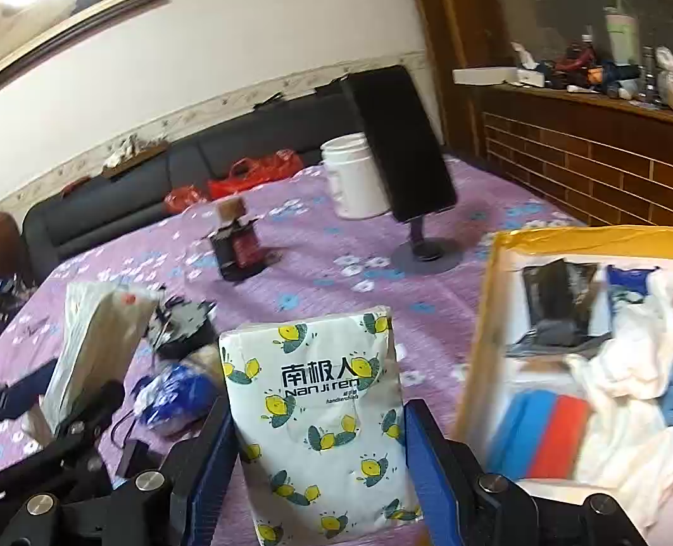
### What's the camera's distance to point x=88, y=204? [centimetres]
Roughly 140.5 cm from the viewpoint.

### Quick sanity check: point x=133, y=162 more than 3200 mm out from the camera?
No

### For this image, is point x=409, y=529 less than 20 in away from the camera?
Yes

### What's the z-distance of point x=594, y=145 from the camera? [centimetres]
Close to 81.7 cm.

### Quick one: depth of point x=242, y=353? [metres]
Looks like 0.105 m.

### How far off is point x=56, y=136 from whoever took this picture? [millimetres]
Depth: 1442 mm.

